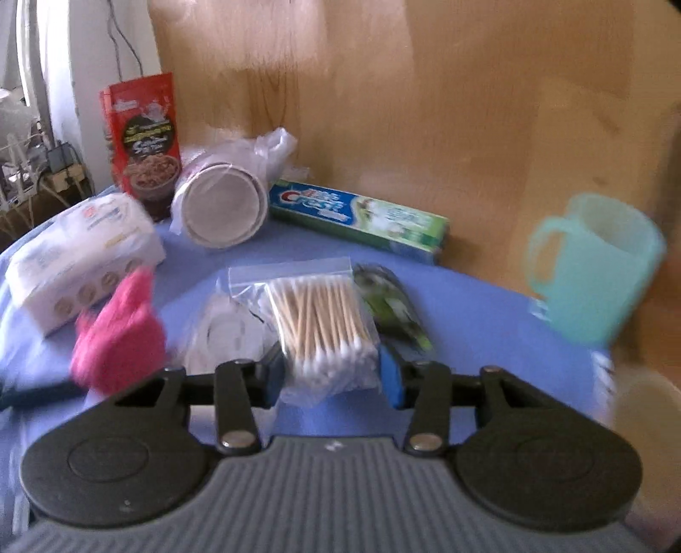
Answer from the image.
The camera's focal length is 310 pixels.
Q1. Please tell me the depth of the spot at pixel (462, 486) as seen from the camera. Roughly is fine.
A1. 4 cm

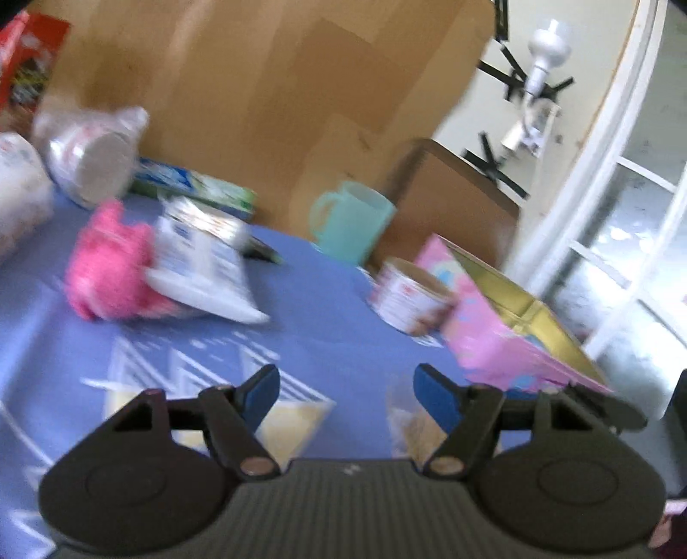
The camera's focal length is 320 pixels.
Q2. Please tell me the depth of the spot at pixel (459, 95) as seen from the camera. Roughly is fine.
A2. 44 cm

